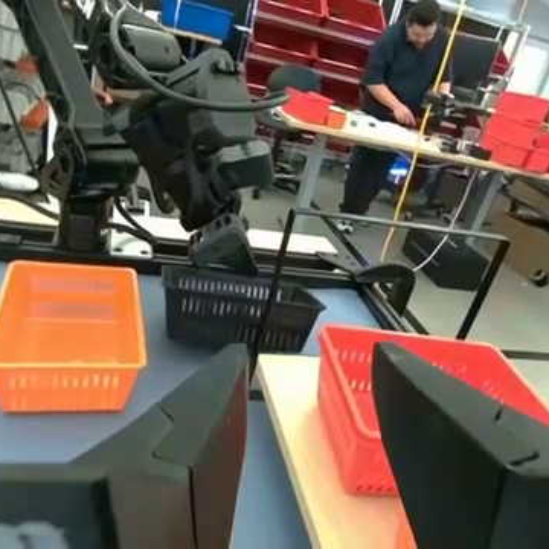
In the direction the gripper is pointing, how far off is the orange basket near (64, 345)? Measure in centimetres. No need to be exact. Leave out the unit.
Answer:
29
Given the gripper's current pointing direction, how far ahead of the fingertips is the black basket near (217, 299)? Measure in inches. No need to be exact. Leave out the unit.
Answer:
13
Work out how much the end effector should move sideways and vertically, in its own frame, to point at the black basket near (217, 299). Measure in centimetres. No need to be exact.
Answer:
5 to the left / 13 down
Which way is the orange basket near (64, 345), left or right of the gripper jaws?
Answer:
left
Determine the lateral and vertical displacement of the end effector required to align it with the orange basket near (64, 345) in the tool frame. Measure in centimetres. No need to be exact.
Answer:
19 to the left / 16 down
